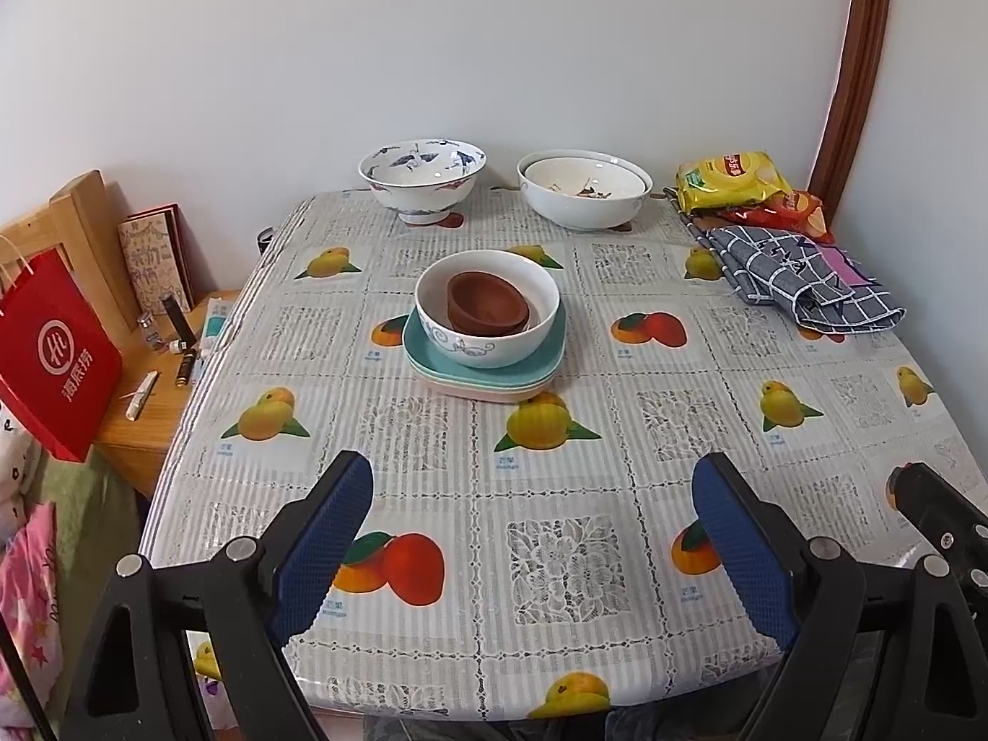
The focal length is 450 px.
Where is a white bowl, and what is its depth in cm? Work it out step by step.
Position in the image: (525, 275)
Edges: (415, 305), (556, 312)
Span in pixels = √((556 - 415)² + (312 - 305)²) = 141 px
Physical span ≈ 12.1 cm
Distance from the camera = focal length · physical span / span in pixels = 450 · 12.1 / 141 = 38.6 cm
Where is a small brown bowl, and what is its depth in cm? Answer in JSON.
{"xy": [486, 305], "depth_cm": 38.2}
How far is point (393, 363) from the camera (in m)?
0.40
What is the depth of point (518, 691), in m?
0.21
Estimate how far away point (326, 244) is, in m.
0.55
